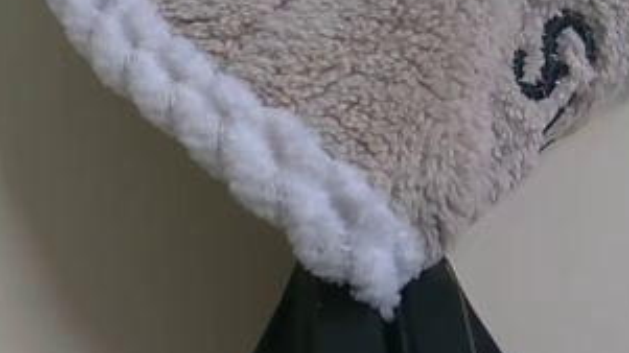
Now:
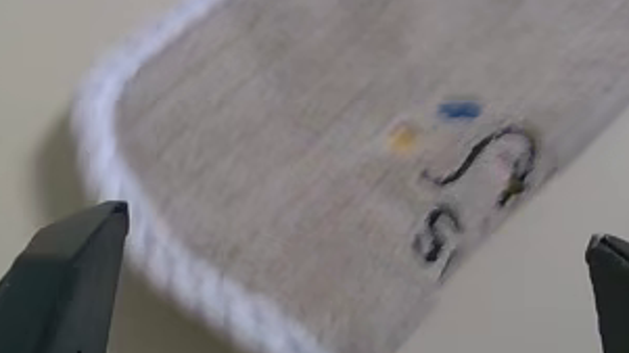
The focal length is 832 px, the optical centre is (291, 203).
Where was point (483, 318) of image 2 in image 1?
[611, 221]
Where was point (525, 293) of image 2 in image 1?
out of view
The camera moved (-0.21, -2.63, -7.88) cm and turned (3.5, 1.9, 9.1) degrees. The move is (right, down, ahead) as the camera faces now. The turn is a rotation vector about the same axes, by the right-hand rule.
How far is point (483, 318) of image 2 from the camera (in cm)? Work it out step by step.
Same point in image 1: (611, 221)
Lens distortion: small
Without the rotation = (611, 221) rotated by (-3.5, -1.9, -9.1) degrees = (583, 223)
Parallax in x = 583 - 483 = 100 px
Pixels from centre = 583 - 291 = 292 px
Depth = (focal length × move right - pixels from centre × move ahead) / parallax = (832 × (-0.21) - 292 × (-7.88)) / 100 = (-174.72 - (-2300.96)) / 100 = 2126.24 / 100 = 21.3 cm
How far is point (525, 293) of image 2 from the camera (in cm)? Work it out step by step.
Same point in image 1: out of view, so can't triangulate
Estimated depth ≈ 21.6 cm
